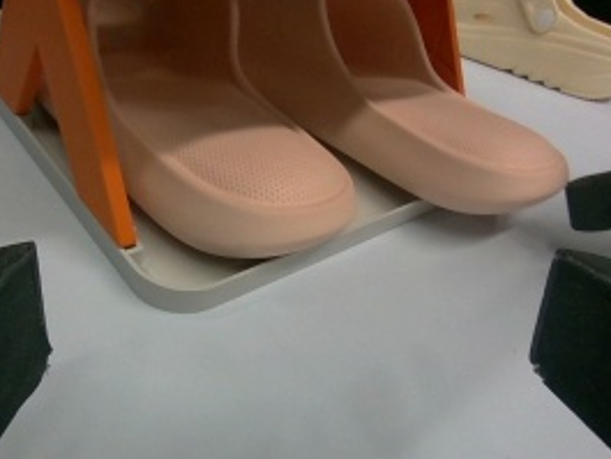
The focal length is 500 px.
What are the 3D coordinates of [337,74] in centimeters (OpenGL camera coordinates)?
(1.6, 7.9, -26.2)

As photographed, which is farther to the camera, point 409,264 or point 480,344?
point 409,264

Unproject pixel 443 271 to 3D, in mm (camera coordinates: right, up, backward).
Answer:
(61, -19, -235)

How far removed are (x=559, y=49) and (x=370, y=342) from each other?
0.428 m

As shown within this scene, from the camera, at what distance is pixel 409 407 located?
0.556 feet

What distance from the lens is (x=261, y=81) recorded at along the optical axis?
276 mm

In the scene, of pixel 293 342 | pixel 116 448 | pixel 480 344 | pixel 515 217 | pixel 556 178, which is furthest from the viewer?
pixel 515 217

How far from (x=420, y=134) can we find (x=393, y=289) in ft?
0.268

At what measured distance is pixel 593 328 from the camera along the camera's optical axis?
0.274 feet

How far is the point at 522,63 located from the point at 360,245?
0.373 metres

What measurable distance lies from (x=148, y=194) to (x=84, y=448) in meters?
0.093

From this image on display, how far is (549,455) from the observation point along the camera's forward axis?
6.70 inches

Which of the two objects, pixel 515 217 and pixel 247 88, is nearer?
pixel 247 88

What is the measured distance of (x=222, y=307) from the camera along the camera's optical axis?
18.2 centimetres

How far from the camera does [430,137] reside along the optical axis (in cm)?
25.1

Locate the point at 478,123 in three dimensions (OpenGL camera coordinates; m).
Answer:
(0.088, 0.055, -0.274)

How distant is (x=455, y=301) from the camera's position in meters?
0.220

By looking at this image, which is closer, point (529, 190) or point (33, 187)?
point (33, 187)

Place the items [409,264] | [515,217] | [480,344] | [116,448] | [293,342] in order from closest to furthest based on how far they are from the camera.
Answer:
[116,448] → [293,342] → [480,344] → [409,264] → [515,217]

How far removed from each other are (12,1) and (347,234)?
0.540 ft

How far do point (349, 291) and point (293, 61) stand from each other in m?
0.134

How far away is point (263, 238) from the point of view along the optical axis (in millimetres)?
180

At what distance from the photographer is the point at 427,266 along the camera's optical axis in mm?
235
